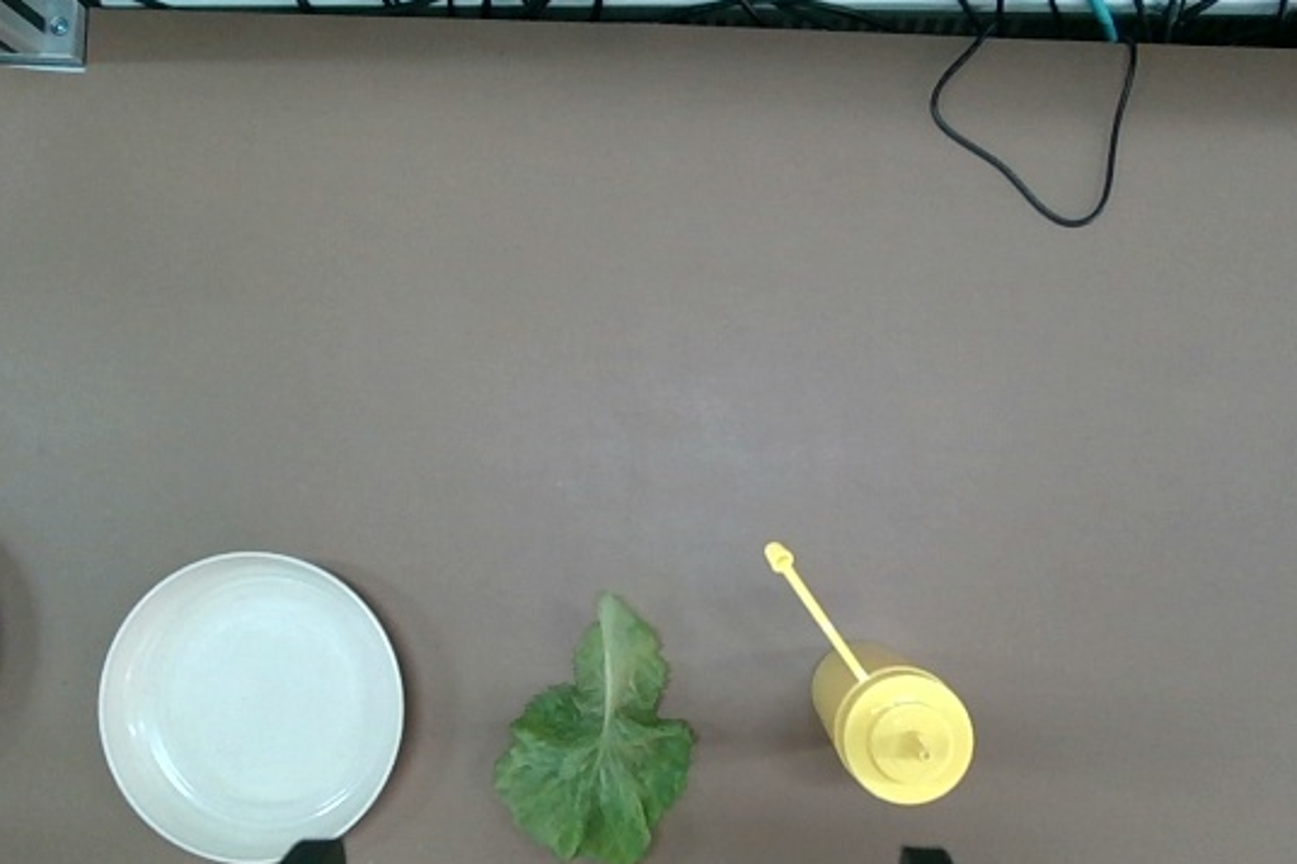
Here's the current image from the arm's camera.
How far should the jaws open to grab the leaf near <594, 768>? 11.0 centimeters
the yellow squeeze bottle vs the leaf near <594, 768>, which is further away The leaf
